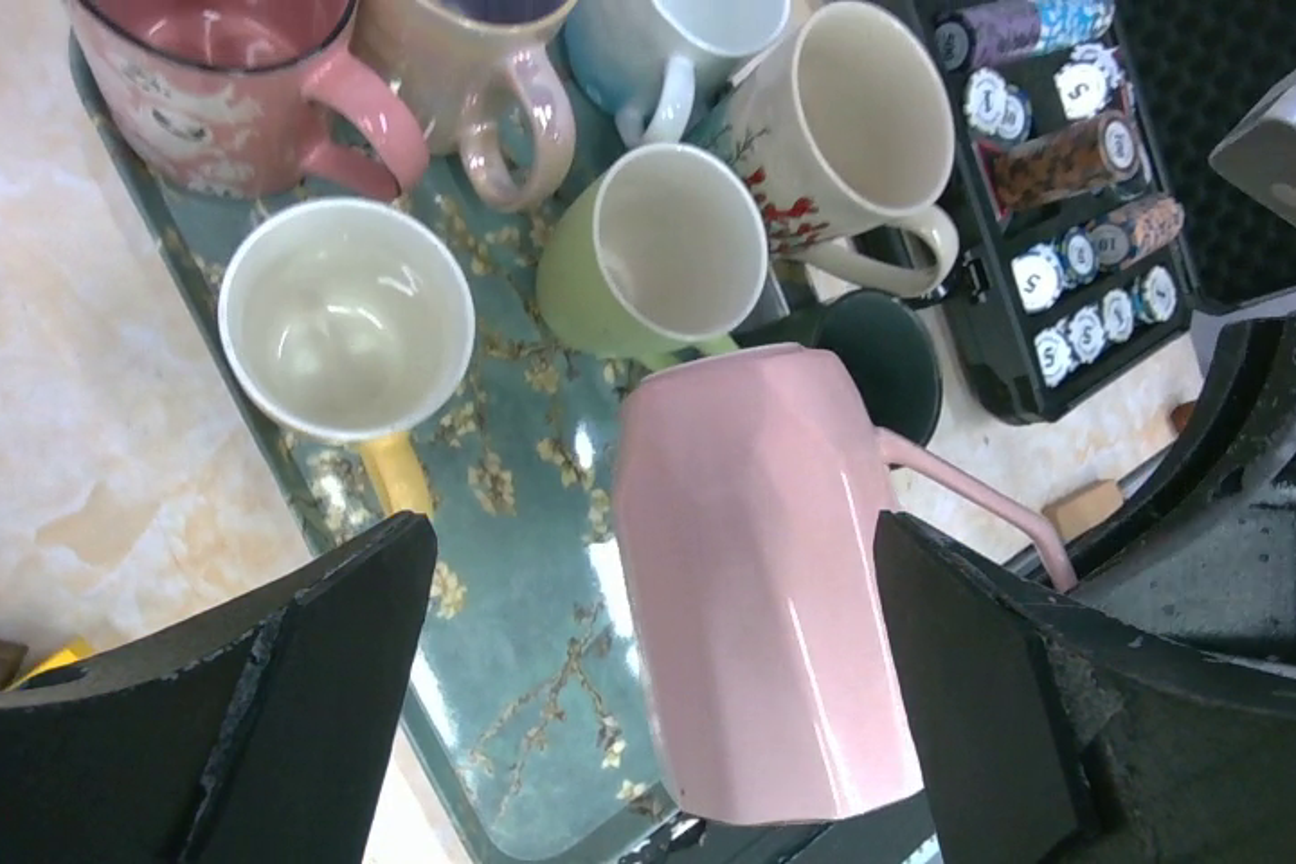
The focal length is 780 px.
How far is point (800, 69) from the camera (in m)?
0.355
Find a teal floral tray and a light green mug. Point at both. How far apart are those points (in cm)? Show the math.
Teal floral tray: at (524, 706), depth ≈ 37.9 cm
Light green mug: at (652, 269), depth ≈ 38.2 cm
Gap across the image ≈ 22.3 cm
Depth gap = 38.2 − 37.9 = 0.3 cm
Total distance = √(gap across the image² + depth gap²) = √(22.3² + 0.3²) = 22.3 cm
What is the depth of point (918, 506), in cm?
51.2
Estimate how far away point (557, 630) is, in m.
0.389
